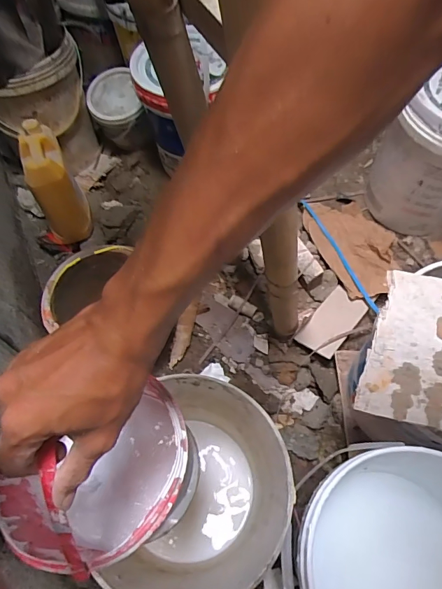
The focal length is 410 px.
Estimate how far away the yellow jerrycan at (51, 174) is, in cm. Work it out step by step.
Endpoints: (22, 122), (81, 242)
True size ≈ 38.4 cm
Size in pixels = √((81 − 22)² + (242 − 122)²) = 134 px
Depth = focal length × true size ÷ size in pixels = 410 × 38.4 ÷ 134 = 117.5 cm
